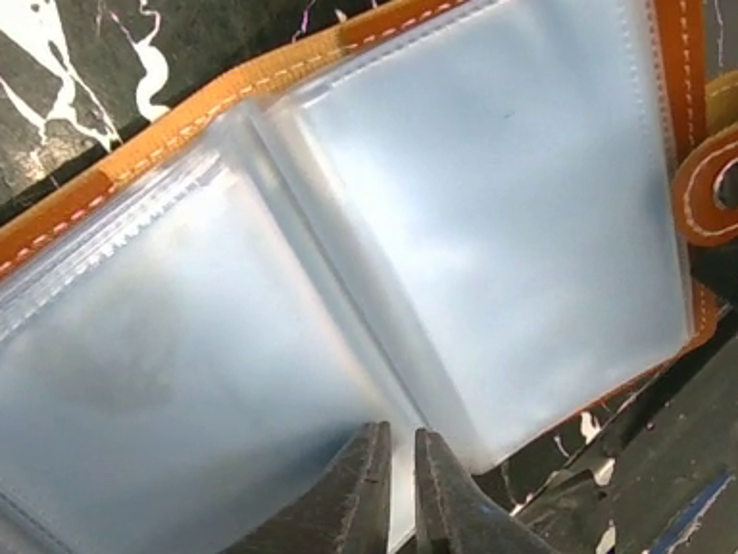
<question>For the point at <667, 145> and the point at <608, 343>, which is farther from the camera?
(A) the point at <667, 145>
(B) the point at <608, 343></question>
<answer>B</answer>
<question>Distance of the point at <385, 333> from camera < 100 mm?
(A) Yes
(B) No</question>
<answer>B</answer>
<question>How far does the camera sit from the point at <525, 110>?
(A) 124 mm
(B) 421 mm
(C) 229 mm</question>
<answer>A</answer>
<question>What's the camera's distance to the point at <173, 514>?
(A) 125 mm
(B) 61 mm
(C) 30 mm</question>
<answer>A</answer>
